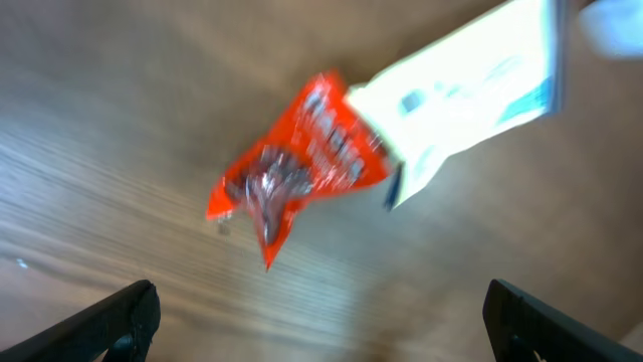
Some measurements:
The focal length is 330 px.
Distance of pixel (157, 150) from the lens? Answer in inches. 10.5 in
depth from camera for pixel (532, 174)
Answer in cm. 41.3 cm
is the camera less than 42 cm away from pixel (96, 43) Yes
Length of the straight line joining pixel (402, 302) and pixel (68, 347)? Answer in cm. 44.3 cm
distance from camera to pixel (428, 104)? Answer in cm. 26.9 cm
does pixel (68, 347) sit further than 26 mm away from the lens Yes
